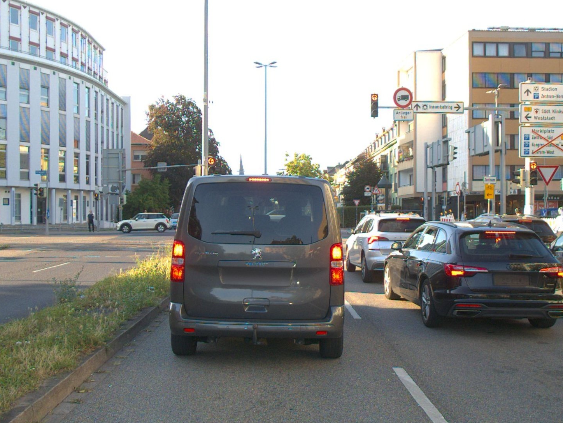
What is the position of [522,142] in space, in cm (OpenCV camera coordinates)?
(887, -242, 2312)

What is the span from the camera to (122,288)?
1081 cm

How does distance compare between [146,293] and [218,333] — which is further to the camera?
[146,293]

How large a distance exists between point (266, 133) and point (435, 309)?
4964 centimetres

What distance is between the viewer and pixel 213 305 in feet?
20.5

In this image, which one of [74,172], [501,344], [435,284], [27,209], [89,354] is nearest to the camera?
[89,354]

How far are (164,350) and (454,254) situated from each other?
389 cm

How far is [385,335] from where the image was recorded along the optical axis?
8.05 meters

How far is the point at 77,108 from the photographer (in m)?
68.8

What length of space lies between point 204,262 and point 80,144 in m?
66.6

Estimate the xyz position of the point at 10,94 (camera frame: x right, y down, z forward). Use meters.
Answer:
(-26.09, -10.71, 60.45)

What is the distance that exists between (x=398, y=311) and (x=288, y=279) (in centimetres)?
443

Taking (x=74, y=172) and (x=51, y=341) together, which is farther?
(x=74, y=172)

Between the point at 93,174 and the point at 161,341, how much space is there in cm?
6783

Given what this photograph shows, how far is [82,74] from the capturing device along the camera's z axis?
69.8 m

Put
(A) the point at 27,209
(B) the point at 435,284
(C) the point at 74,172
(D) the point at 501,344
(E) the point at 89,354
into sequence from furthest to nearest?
(C) the point at 74,172
(A) the point at 27,209
(B) the point at 435,284
(D) the point at 501,344
(E) the point at 89,354

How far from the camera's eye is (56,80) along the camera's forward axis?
2562 inches

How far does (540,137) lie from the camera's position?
2312 cm

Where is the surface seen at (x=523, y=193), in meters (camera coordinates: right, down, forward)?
(23.41, -1.66, 60.79)

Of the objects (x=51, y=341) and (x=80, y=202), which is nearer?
(x=51, y=341)

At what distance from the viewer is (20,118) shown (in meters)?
61.2

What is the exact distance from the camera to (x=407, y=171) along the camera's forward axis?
74.6 meters

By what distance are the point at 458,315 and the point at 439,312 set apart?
49 cm
